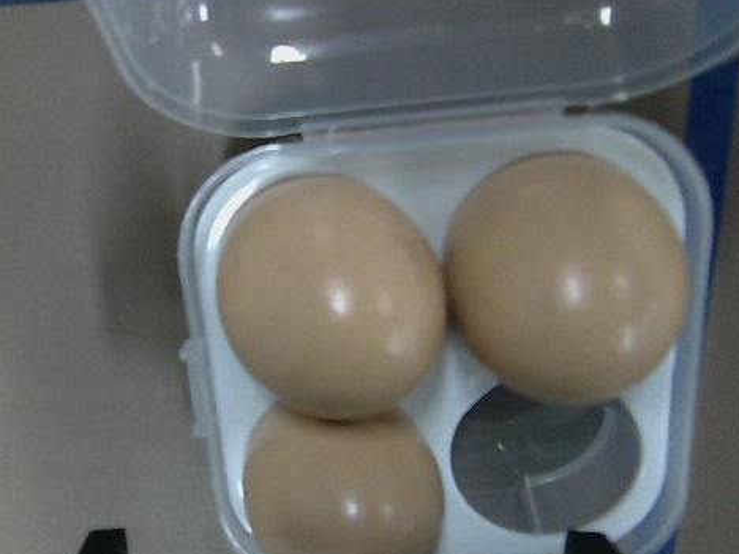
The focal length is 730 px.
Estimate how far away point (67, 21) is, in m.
0.170
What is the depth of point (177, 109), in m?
0.172
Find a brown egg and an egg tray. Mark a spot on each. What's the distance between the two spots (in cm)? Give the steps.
Brown egg: at (566, 264), depth: about 12.3 cm
Egg tray: at (512, 497), depth: about 18.5 cm
Gap in the image plane: about 5.6 cm
Depth gap = 18.5 - 12.3 = 6.2 cm
Distance = sqrt(gap in the image plane^2 + depth gap^2) = sqrt(5.6^2 + 6.2^2) = 8.4 cm
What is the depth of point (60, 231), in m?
0.186
